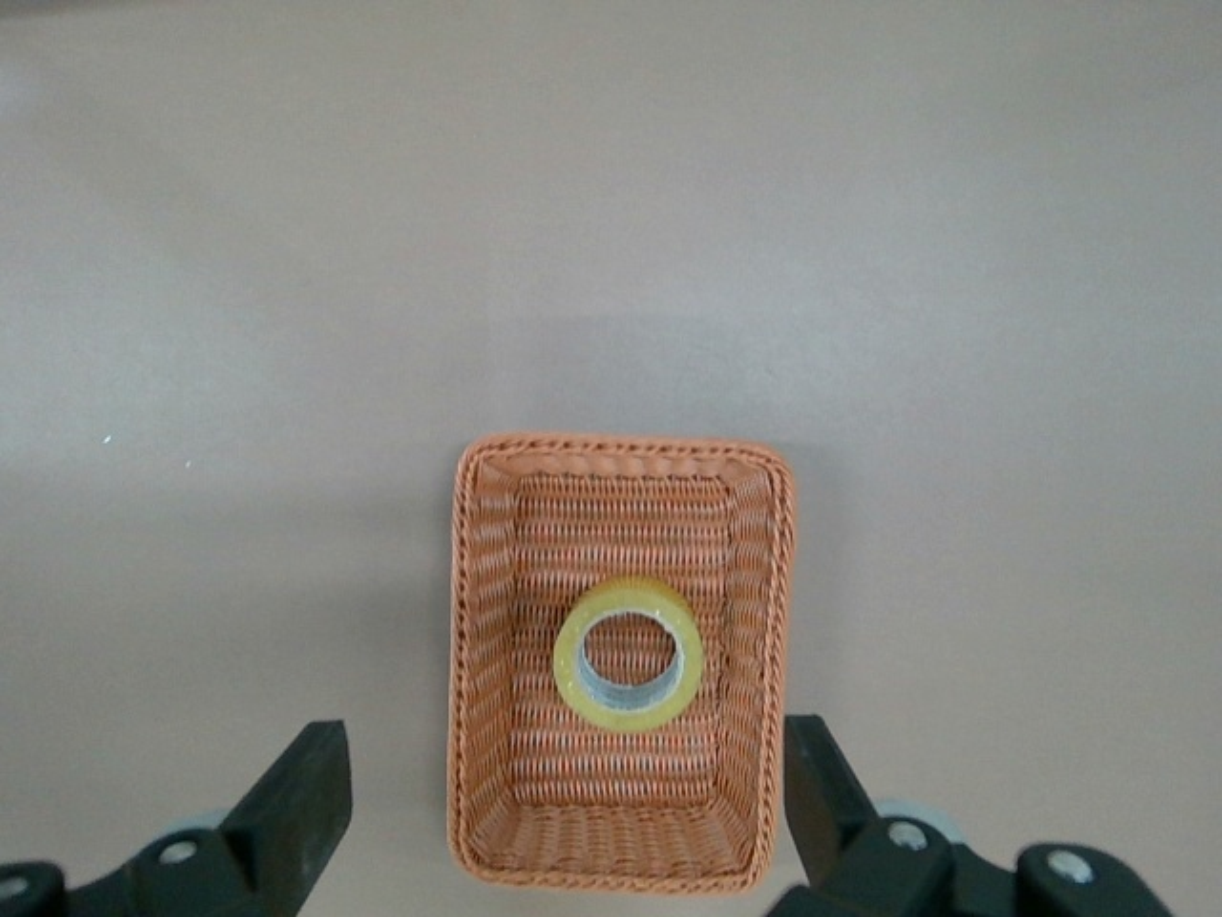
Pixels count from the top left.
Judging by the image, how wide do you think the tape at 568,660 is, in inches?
4.4 in

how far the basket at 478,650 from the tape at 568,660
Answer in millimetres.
68 mm

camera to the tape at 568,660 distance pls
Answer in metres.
0.553 m

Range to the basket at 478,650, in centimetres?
55.5 cm

